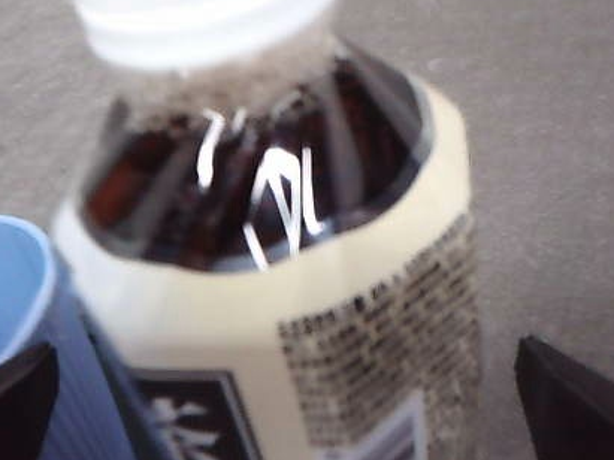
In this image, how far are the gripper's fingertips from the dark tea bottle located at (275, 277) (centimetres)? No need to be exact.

5 cm

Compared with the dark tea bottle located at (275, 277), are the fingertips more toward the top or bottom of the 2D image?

bottom

